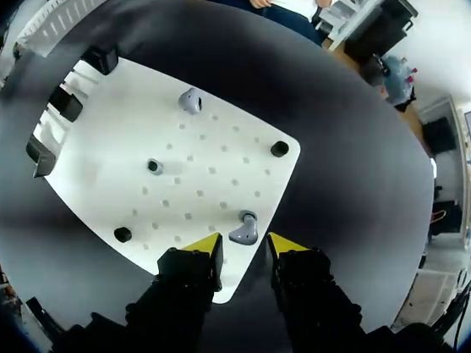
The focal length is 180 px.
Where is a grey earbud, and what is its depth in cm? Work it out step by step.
Position in the image: (244, 227)
Edges: (239, 243), (256, 217)
Size in pixels = sqrt((256 - 239)**2 + (243 - 217)**2) = 31 px
Physical size ~ 1.9 cm
Depth = focal length * physical size / size in pixels = 180 * 1.9 / 31 = 11.0 cm
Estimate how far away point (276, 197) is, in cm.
14.6
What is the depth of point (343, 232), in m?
0.162
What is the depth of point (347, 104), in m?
0.196
